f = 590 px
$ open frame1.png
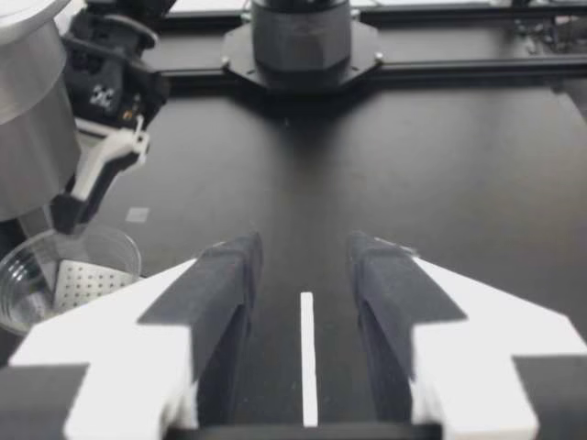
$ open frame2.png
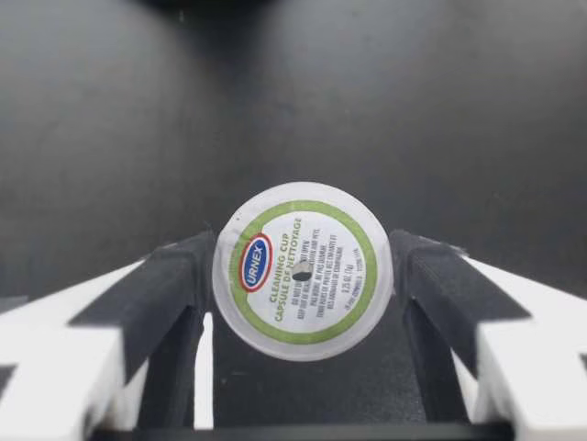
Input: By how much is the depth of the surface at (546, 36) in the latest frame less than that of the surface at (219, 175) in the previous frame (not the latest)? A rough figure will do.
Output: 0.15m
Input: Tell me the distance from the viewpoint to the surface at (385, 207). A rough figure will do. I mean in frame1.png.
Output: about 0.55m
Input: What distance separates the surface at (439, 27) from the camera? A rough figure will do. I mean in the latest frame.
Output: about 0.44m
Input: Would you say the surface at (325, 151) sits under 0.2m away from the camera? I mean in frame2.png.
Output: no
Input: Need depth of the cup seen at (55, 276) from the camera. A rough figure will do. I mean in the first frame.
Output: about 0.45m
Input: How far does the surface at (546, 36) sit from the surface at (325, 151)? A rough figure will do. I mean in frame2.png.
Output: about 0.20m
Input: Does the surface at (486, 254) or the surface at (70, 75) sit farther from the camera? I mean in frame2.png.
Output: the surface at (70, 75)
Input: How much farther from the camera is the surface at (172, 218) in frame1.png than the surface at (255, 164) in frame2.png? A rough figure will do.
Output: 0.17m
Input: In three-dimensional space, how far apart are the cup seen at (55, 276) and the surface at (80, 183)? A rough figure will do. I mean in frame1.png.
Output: about 0.12m
